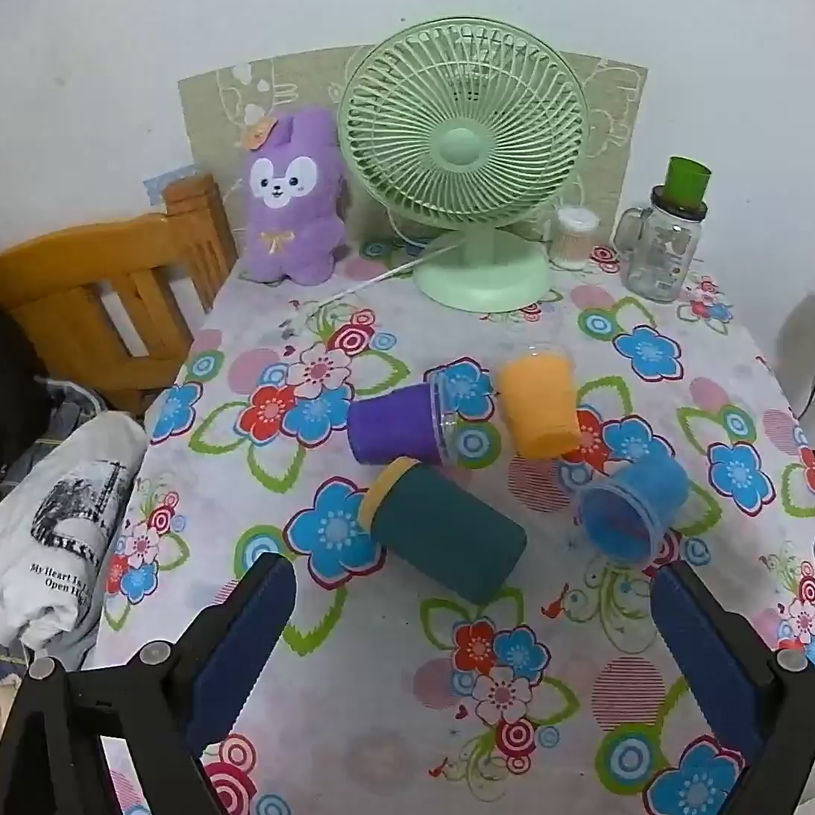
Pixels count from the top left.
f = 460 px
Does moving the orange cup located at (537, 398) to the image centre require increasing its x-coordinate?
no

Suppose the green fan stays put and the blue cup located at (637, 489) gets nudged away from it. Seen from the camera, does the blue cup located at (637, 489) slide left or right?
right

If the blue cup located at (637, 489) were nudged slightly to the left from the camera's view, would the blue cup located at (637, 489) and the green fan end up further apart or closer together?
closer together

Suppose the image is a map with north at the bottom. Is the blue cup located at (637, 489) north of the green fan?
yes

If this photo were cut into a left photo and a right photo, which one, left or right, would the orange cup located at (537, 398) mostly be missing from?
left

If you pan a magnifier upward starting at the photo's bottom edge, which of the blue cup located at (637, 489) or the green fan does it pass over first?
the blue cup

